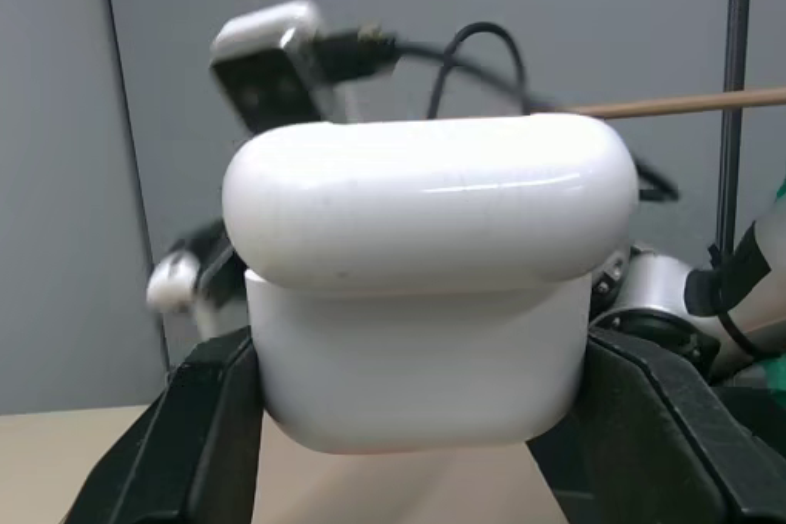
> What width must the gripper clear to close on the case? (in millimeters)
The case measures 48 millimetres across.
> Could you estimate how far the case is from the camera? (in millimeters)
The distance from the camera to the case is 76 millimetres.
